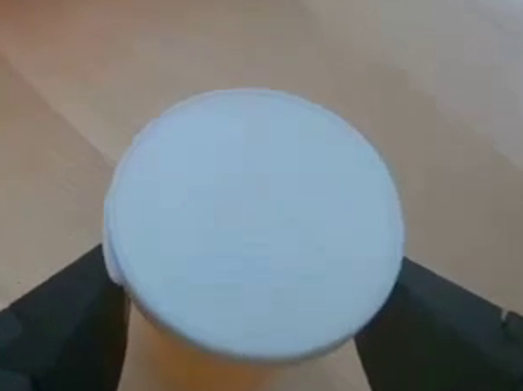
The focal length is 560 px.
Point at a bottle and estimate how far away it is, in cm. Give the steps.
Pixel: (251, 222)
Endpoints: (174, 106), (319, 353)
Apparent size = √((319 − 174)² + (353 − 106)²) = 286 px
Actual size ≈ 4.6 cm
Distance from the camera = focal length × actual size / apparent size = 560 × 4.6 / 286 = 9.0 cm
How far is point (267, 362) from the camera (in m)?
0.08
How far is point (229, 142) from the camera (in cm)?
9.5
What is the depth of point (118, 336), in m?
0.10
